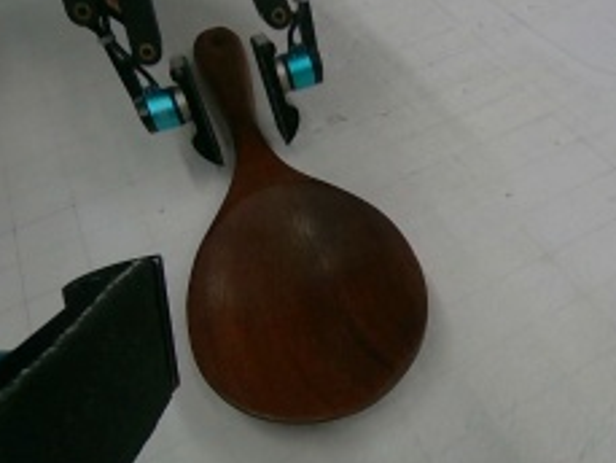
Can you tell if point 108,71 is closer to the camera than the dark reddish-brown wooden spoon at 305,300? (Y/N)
N
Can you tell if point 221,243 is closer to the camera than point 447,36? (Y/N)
Y
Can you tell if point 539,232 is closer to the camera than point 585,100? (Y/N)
Y
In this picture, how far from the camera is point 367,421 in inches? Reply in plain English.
Point 367,421 has a depth from the camera of 6.6 in.
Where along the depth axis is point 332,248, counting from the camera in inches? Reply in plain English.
The camera sees point 332,248 at a depth of 7.1 in.
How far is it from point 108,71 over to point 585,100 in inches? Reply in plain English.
Measured in 3D, the distance from point 108,71 to point 585,100 is 9.0 in.
